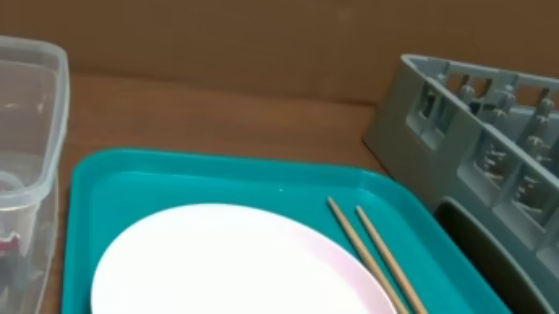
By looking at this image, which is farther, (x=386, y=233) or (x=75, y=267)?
(x=386, y=233)

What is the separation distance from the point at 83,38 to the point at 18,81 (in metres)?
0.227

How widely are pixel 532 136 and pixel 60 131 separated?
0.555 meters

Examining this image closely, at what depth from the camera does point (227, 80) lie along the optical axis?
2.081 ft

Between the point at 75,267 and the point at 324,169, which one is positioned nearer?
the point at 75,267

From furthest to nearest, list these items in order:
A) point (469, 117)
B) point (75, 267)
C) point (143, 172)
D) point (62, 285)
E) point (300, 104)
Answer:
1. point (300, 104)
2. point (469, 117)
3. point (143, 172)
4. point (75, 267)
5. point (62, 285)

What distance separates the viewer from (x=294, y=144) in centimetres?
55.9

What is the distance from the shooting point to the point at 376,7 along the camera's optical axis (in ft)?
2.113

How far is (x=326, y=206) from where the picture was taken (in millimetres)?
465

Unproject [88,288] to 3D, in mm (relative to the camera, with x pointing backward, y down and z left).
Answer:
(-307, 80, 116)

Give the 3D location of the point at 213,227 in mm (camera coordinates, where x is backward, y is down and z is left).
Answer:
(-369, 50, 48)

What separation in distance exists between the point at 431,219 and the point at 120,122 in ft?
0.982

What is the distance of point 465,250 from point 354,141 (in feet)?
0.655

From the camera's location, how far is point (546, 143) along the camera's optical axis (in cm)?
65.9

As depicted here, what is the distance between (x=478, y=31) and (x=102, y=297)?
0.601 metres

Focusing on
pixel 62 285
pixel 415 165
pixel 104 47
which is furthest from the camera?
pixel 104 47

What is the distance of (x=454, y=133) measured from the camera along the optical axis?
1.614 ft

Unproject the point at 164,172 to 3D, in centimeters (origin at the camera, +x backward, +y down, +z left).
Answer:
(-43.5, 1.3, 9.7)

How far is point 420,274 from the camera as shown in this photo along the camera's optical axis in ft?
1.370

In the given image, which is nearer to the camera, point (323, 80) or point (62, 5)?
point (62, 5)

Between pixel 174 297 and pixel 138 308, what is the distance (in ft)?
0.084

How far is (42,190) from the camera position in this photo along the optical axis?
0.705 feet

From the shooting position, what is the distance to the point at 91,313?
0.294 m
